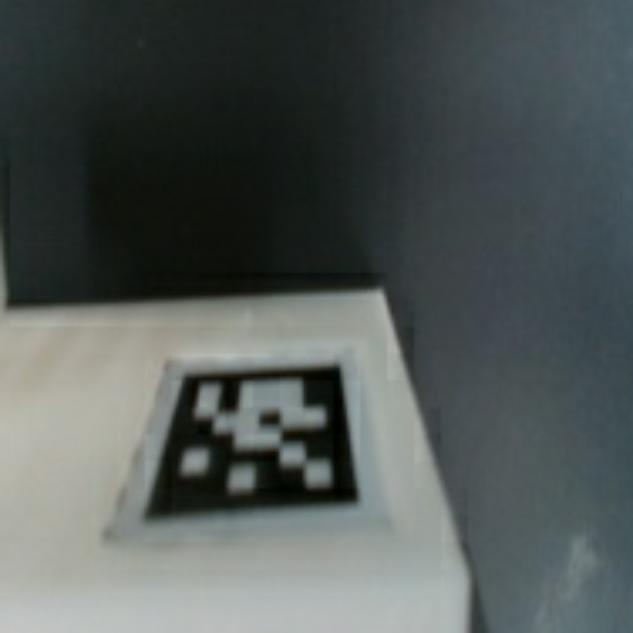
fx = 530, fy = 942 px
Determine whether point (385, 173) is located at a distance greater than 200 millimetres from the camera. Nope
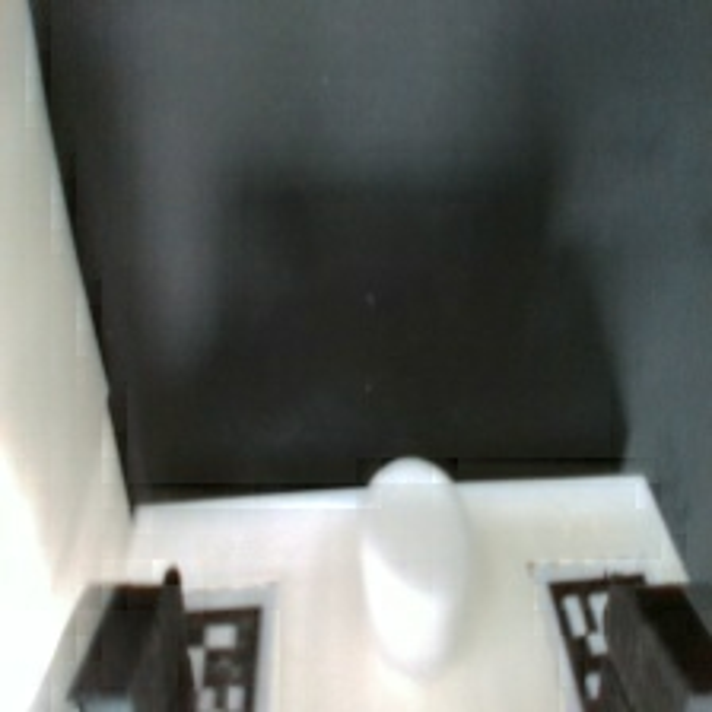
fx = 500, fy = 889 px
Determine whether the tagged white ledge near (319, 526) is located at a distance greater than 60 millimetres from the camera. Yep
